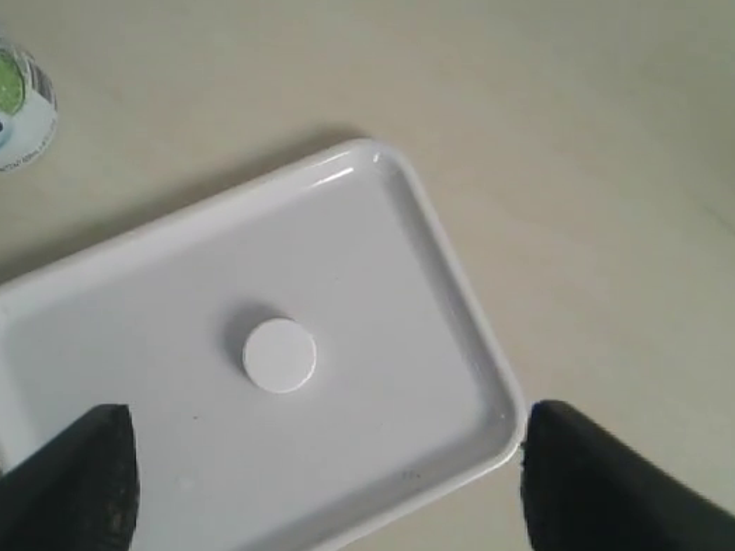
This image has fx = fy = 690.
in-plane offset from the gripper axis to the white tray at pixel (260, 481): Left: 3.4 cm, down: 16.6 cm.
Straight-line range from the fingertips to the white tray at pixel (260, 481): 26.7 cm.
